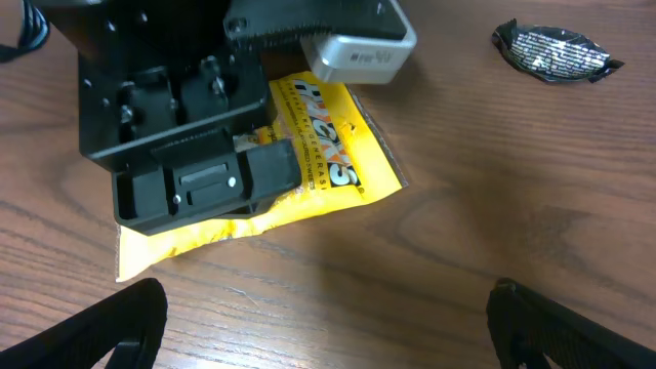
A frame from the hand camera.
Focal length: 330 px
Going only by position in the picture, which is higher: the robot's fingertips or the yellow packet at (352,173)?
the yellow packet at (352,173)
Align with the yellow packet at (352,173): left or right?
right
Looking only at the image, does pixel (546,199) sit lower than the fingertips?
nope
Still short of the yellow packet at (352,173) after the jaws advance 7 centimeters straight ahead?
yep
